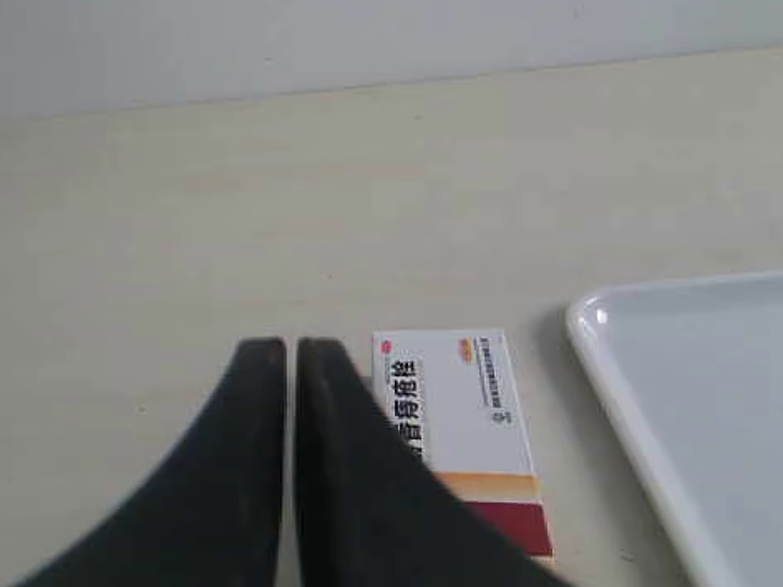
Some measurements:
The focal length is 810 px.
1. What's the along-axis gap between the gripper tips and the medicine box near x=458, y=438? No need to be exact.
177 millimetres or so.
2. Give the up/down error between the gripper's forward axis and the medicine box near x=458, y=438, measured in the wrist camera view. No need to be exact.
Nudge it 145 millimetres down.
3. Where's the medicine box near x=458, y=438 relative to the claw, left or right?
My answer: right.
